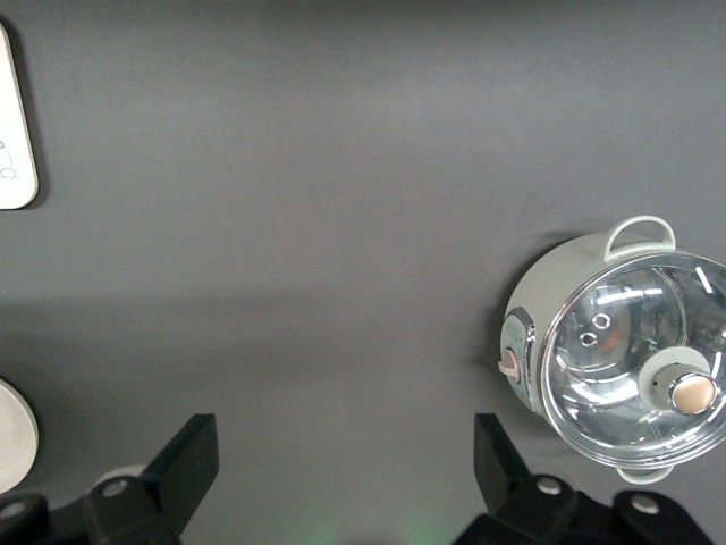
3D dist the point at (475, 208) to the point at (102, 186) = 45.5 cm
the point at (313, 147) z-depth = 51.9 cm
the point at (475, 208) range from camera = 53.7 cm
